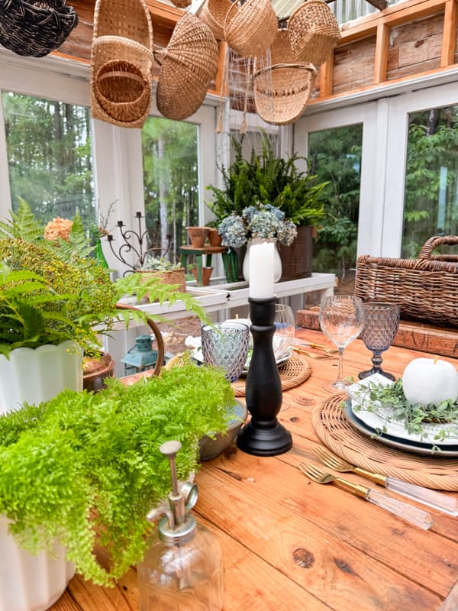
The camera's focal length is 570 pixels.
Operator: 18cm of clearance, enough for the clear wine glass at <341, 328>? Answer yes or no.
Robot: Yes
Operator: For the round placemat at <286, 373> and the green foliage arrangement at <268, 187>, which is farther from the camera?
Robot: The green foliage arrangement
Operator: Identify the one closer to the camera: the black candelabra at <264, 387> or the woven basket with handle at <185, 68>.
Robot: The black candelabra
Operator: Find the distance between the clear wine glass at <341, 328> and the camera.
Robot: 49.0in
